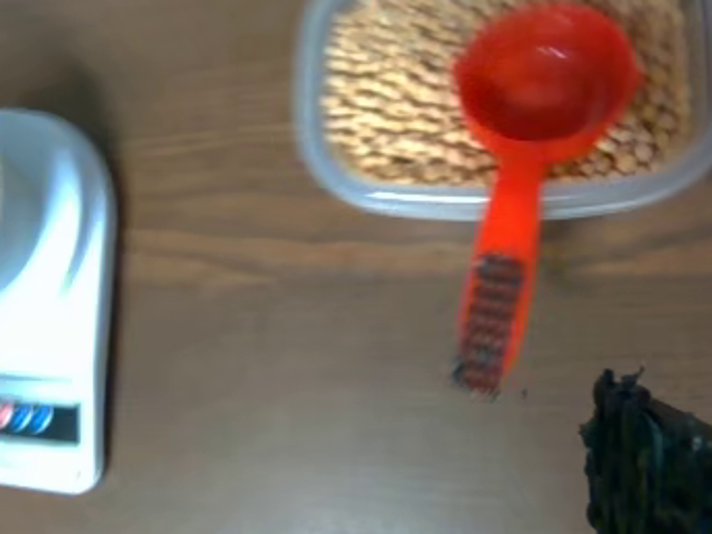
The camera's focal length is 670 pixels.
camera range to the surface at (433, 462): 32.8 cm
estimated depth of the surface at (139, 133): 39.1 cm
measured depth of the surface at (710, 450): 8.0 cm
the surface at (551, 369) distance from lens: 32.3 cm
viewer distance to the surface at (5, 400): 36.6 cm
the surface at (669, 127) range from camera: 27.1 cm
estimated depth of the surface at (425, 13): 30.4 cm
